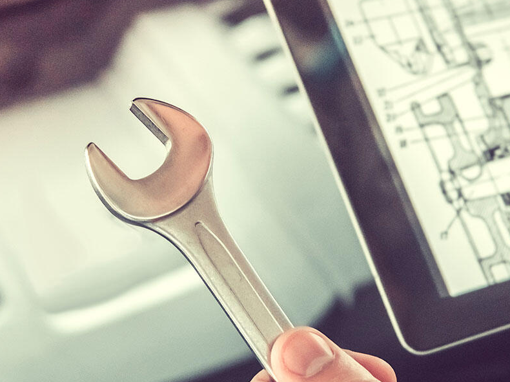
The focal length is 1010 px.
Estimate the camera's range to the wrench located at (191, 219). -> 38.0 centimeters
